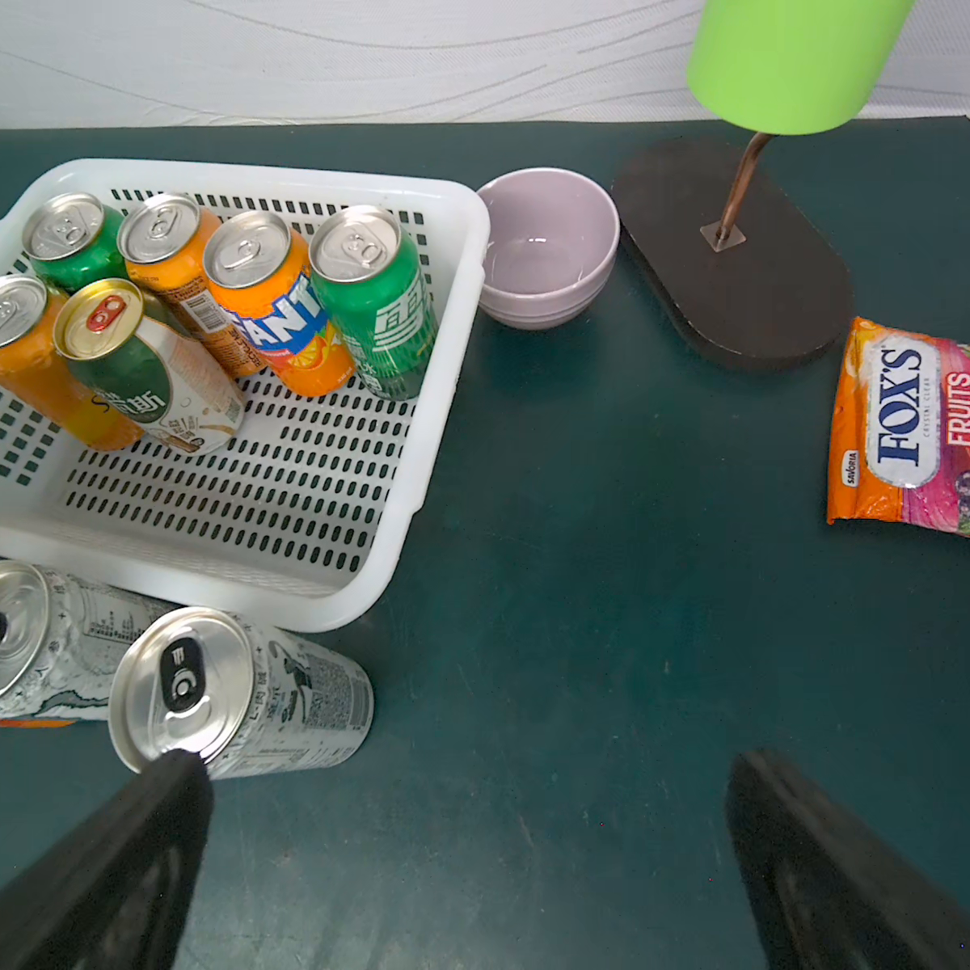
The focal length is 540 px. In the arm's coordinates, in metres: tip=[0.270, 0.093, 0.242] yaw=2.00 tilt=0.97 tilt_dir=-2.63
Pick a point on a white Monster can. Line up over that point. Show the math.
White Monster can: pixel (228, 689)
Where the gripper would land: (508, 790)
Gap right in the picture ≈ -0.094 m
Gap up in the picture ≈ 0.029 m
Picture right, in the arm's axes = (cos(yaw), sin(yaw)) = (cos(2.00), sin(2.00)) = (-0.416, 0.909)
Picture up, in the arm's axes = (-sin(yaw), cos(yaw)) = (-0.909, -0.416)
Move = gap right × picture right + gap up × picture up = -0.094 × (-0.416, 0.909) + 0.029 × (-0.909, -0.416) = (0.013, -0.098) m
New position = tip + move = (0.270, 0.093) + (0.013, -0.098) = (0.283, -0.005) m
Distance to move = √(0.013² + (-0.098)²) = 0.099 m
Lined up already (within 0.02 m)? 0.099 ≥ 0.02, so no
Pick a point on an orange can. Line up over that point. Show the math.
Orange can: pixel (255, 250)
Where the gripper would land: (508, 790)
Gap right in the picture ≈ -0.136 m
Gap up in the picture ≈ 0.261 m
Picture right, in the arm's axes = (cos(yaw), sin(yaw)) = (cos(2.00), sin(2.00)) = (-0.416, 0.909)
Picture up, in the arm's axes = (-sin(yaw), cos(yaw)) = (-0.909, -0.416)
Move = gap right × picture right + gap up × picture up = -0.136 × (-0.416, 0.909) + 0.261 × (-0.909, -0.416) = (-0.181, -0.232) m
New position = tip + move = (0.270, 0.093) + (-0.181, -0.232) = (0.089, -0.139) m
Distance to move = √((-0.181)² + (-0.232)²) = 0.294 m
Lined up already (within 0.02 m)? 0.294 ≥ 0.02, so no
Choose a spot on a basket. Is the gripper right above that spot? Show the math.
Basket: pixel (266, 527)
Where the gripper would land: (508, 790)
Gap right in the picture ≈ -0.162 m
Gap up in the picture ≈ 0.149 m
Picture right, in the arm's axes = (cos(yaw), sin(yaw)) = (cos(2.00), sin(2.00)) = (-0.416, 0.909)
Picture up, in the arm's axes = (-sin(yaw), cos(yaw)) = (-0.909, -0.416)
Move = gap right × picture right + gap up × picture up = -0.162 × (-0.416, 0.909) + 0.149 × (-0.909, -0.416) = (-0.068, -0.209) m
New position = tip + move = (0.270, 0.093) + (-0.068, -0.209) = (0.202, -0.116) m
Distance to move = √((-0.068)² + (-0.209)²) = 0.220 m
Lined up (within 0.02 m)? 0.220 ≥ 0.02, so no
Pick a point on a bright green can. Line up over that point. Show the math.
Bright green can: pixel (369, 277)
Where the gripper would land: (508, 790)
Gap right in the picture ≈ -0.064 m
Gap up in the picture ≈ 0.234 m
Picture right, in the arm's axes = (cos(yaw), sin(yaw)) = (cos(2.00), sin(2.00)) = (-0.416, 0.909)
Picture up, in the arm's axes = (-sin(yaw), cos(yaw)) = (-0.909, -0.416)
Move = gap right × picture right + gap up × picture up = -0.064 × (-0.416, 0.909) + 0.234 × (-0.909, -0.416) = (-0.186, -0.156) m
New position = tip + move = (0.270, 0.093) + (-0.186, -0.156) = (0.084, -0.063) m
Distance to move = √((-0.186)² + (-0.156)²) = 0.243 m
Lined up already (within 0.02 m)? 0.243 ≥ 0.02, so no
